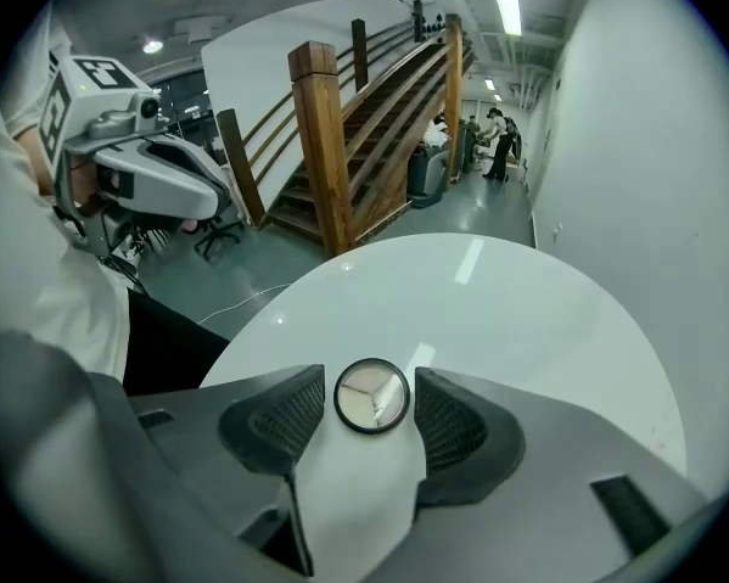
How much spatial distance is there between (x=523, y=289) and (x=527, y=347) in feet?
0.251

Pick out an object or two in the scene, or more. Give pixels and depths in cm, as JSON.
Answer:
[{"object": "round compact", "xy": [371, 396], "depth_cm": 12.0}, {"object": "wooden staircase", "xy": [332, 144], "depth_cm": 74.8}]

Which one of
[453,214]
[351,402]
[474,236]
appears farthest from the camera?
[453,214]

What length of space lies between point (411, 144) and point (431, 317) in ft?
6.426

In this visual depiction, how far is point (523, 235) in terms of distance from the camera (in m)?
1.586

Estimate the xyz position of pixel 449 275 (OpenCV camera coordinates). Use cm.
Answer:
(9.7, -1.8, 19.8)

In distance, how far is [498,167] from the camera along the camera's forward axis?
2367 millimetres

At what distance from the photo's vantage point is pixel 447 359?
138mm

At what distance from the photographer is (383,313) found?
17.5 cm

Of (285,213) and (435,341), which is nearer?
(435,341)

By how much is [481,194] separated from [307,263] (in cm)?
259.4

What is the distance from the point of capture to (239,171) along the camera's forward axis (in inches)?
61.15

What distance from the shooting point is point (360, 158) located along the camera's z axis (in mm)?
1128

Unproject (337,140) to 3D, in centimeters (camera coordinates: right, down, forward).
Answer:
(-13.8, -75.0, 75.5)

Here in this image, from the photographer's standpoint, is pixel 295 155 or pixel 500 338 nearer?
pixel 500 338

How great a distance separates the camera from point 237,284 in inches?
55.66

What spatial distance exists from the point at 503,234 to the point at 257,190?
277.0cm

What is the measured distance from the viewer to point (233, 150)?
1.394 metres
